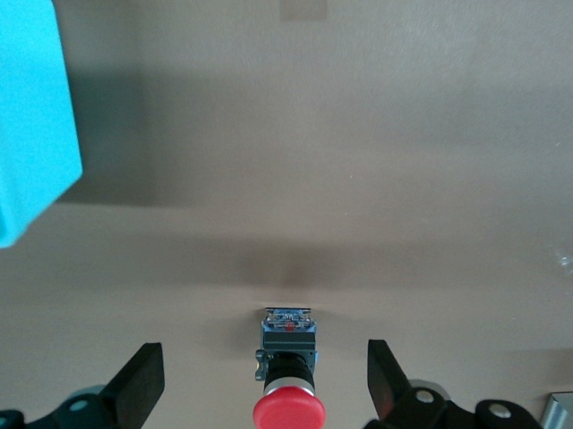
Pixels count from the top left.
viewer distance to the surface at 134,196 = 206 millimetres
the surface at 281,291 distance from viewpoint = 238 millimetres
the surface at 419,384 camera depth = 278 millimetres
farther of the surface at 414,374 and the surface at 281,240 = the surface at 414,374
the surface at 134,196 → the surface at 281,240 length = 93 millimetres
